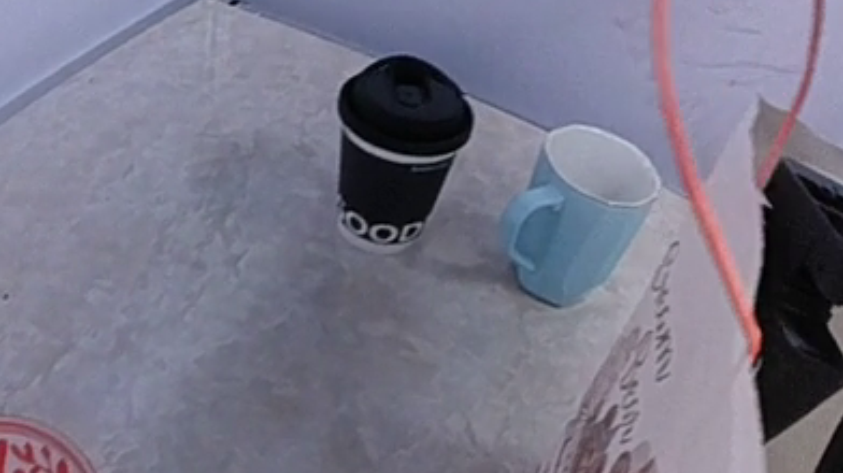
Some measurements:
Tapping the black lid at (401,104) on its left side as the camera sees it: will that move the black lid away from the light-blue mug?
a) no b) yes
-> a
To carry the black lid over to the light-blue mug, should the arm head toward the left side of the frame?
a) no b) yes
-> a
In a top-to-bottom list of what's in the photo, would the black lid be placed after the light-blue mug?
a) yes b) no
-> b
